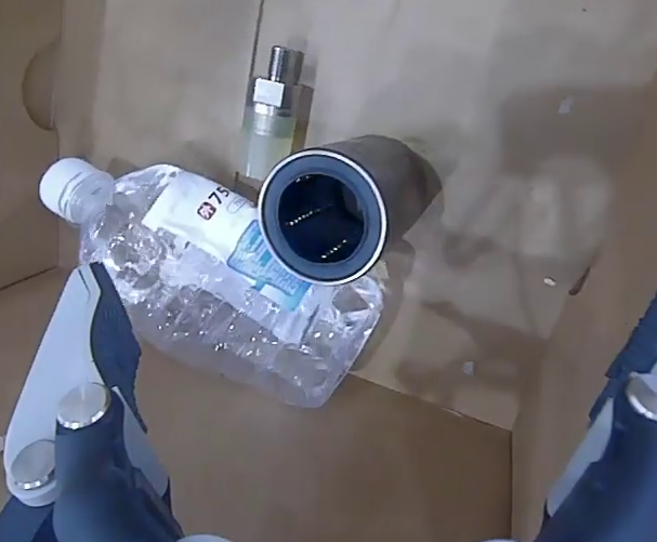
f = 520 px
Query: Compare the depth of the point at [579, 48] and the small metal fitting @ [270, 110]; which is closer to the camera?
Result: The point at [579, 48] is nearer the lens.
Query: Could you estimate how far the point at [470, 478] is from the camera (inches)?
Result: Around 10.0 inches.
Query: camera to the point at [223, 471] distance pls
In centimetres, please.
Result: Its depth is about 22.7 centimetres.
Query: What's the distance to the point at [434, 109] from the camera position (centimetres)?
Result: It's roughly 23.5 centimetres from the lens.
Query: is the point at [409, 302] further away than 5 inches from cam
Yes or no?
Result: Yes.
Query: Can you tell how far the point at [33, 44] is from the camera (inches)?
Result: Its depth is about 10.6 inches.
